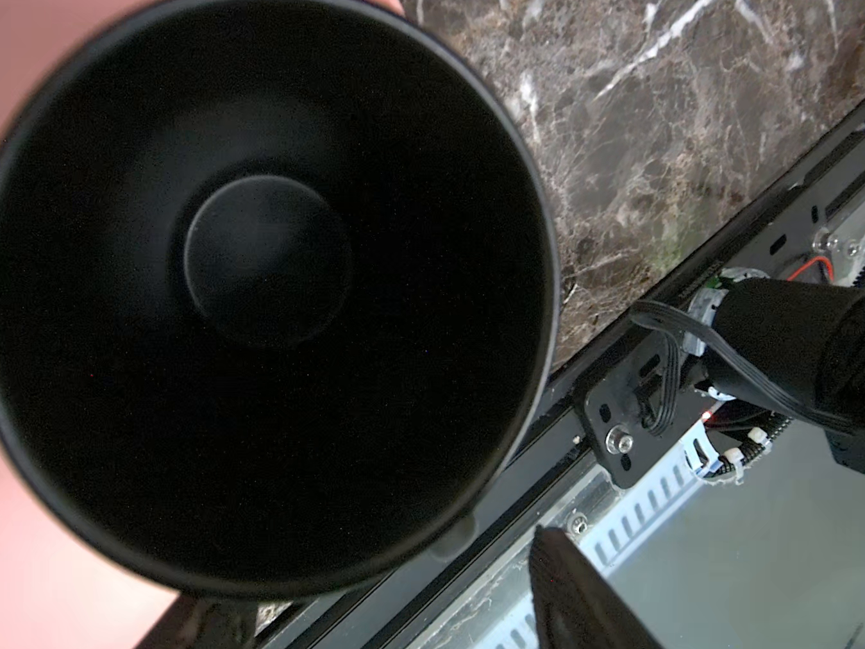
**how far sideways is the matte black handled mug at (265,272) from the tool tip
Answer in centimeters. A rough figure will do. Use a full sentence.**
The left-right offset of the matte black handled mug at (265,272) with respect to the end effector is 4 centimetres left.

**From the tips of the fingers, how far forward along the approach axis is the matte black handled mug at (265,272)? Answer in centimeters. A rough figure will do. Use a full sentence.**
In the pointing direction, the distance still to close between the jaws and the matte black handled mug at (265,272) is 8 centimetres.

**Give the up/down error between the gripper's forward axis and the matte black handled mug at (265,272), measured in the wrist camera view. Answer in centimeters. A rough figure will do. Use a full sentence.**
In the gripper's frame, the matte black handled mug at (265,272) sits relative to its pointing line, up or down, at 3 centimetres up.

